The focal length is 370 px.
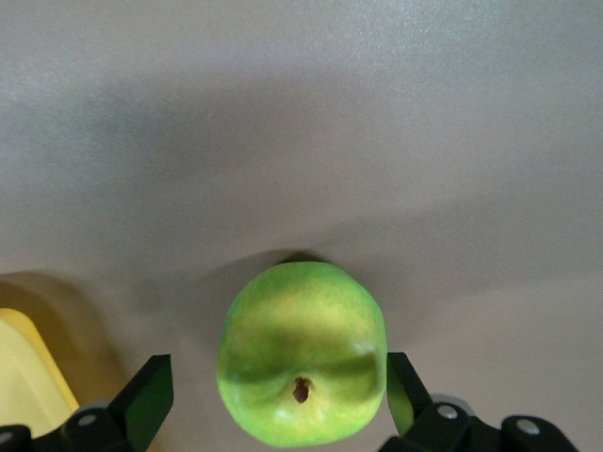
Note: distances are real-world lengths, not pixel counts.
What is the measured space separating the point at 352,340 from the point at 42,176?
17.0cm

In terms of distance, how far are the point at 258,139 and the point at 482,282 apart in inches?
5.76

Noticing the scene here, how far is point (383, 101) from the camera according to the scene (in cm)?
16.7

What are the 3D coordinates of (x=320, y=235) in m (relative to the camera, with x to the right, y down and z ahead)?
(0.009, 0.004, 0.194)

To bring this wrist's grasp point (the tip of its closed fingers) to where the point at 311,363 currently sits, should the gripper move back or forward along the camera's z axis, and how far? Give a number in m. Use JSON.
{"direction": "back", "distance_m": 0.023}

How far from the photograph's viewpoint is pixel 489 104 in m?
0.167

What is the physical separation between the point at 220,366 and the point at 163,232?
7.9cm

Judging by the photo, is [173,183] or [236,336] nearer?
[236,336]

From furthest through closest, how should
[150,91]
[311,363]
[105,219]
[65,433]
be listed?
[105,219] → [150,91] → [311,363] → [65,433]

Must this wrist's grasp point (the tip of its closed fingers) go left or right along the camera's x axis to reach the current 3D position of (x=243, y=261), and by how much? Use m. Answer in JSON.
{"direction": "left", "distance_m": 0.022}

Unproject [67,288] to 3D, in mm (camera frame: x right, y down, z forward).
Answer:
(-135, 35, 207)

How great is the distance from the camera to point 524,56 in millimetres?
159

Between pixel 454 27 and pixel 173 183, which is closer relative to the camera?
pixel 454 27

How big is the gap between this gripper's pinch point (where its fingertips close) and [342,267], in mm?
62

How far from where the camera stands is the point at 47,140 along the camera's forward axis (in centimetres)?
17.4

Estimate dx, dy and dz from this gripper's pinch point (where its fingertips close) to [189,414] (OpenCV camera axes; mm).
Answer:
(-67, 68, 83)

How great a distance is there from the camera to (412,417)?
11.4 centimetres

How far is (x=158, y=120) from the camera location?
0.558ft

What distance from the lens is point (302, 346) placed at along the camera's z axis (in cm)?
14.1

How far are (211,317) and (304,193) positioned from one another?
0.310ft

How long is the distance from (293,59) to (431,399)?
144 millimetres

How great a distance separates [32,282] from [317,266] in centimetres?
16.4

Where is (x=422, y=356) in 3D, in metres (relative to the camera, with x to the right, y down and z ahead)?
(0.074, 0.080, 0.226)

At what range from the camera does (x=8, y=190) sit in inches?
7.23

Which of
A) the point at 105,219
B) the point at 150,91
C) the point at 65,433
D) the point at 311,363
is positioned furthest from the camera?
the point at 105,219

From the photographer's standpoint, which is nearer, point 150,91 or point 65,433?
point 65,433

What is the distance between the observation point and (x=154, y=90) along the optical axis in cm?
16.5
